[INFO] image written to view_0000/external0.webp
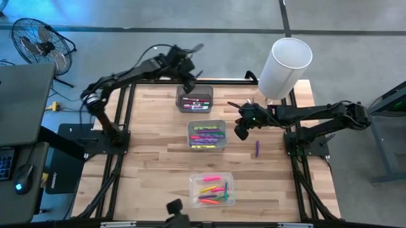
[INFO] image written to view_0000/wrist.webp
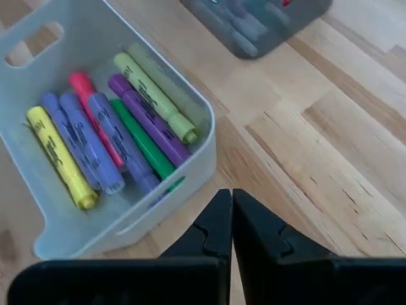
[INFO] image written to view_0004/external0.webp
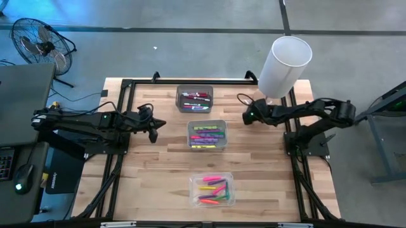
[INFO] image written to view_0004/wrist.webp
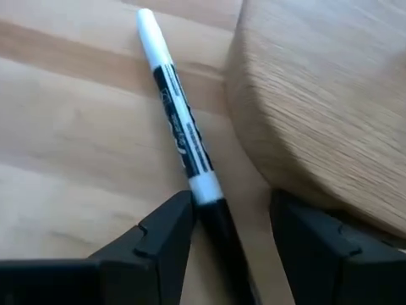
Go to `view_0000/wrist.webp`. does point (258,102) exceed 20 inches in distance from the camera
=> no
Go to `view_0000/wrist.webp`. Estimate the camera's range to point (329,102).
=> Roughly 10 inches.
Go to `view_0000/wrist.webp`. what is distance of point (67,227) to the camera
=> Approximately 8 inches.
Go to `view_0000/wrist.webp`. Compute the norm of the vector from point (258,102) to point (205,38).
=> It's about 4 inches.
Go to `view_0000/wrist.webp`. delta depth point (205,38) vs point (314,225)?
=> Point (205,38) sits 3 inches further back.
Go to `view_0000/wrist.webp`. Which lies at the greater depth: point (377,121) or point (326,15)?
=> Point (326,15) is the more distant one.
